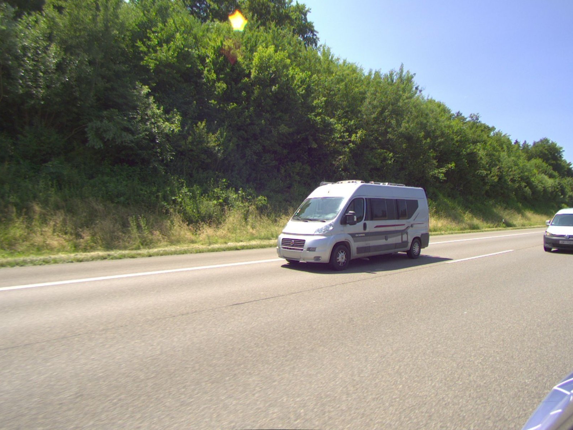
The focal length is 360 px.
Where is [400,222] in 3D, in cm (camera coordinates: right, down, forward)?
(369, 23, 1154)

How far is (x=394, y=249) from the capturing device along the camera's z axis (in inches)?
449

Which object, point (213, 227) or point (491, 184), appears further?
point (491, 184)

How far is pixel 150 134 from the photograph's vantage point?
64.7ft

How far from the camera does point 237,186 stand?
2314cm

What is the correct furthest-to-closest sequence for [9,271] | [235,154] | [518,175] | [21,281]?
[518,175], [235,154], [9,271], [21,281]

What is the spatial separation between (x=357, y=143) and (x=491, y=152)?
35448 millimetres

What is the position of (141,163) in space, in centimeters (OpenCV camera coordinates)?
(-827, -284, 2011)

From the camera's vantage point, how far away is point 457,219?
122 ft

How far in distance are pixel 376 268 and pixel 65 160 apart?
1707cm

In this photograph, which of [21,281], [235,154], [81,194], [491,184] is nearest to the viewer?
[21,281]

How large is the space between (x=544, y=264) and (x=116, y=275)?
11.8m

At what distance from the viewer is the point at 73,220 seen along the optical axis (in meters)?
14.5

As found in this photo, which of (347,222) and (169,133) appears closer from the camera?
(347,222)

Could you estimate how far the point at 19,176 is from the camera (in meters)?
15.2

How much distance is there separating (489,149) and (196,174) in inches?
2091

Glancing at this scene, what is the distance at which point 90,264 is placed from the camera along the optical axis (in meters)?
10.1

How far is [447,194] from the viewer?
45.8 meters

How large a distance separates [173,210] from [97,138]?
17.0ft

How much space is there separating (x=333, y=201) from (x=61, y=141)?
47.5 feet

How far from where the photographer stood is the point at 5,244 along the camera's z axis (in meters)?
12.0

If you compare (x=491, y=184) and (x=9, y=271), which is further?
(x=491, y=184)

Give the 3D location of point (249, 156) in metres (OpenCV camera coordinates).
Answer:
(-2.59, -3.91, 24.69)
